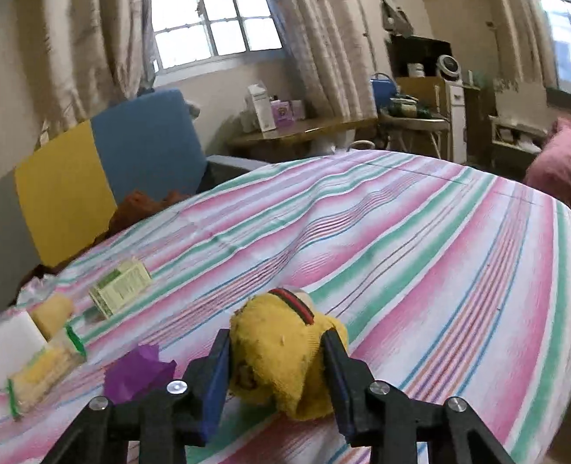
> the depth at the surface at column 305, row 231?
1) 41 centimeters
2) 29 centimeters
2)
> What's nearer the camera in this picture, the surface at column 191, row 346 or the surface at column 353, row 367?
1) the surface at column 191, row 346
2) the surface at column 353, row 367
2)
> Tell me the distance between the camera and the surface at column 71, row 282.
1) 45 centimeters
2) 21 centimeters
3) 15 centimeters
4) 31 centimeters
4)
> Estimate the distance between the camera and the surface at column 234, row 161.
1) 82 centimeters
2) 137 centimeters
1)
> Is the surface at column 220, row 97 set back farther from the camera than the surface at column 496, row 322?
1) No
2) Yes
2)
> How far apart, point to point, are the surface at column 305, row 231 and the surface at column 353, row 367?
1) 6 centimeters
2) 11 centimeters
3) 3 centimeters
4) 21 centimeters
4)
> If I drew a straight line from the surface at column 496, row 322 to the surface at column 234, row 161, how long would it be?
1) 142 centimeters
2) 80 centimeters
3) 251 centimeters
2)
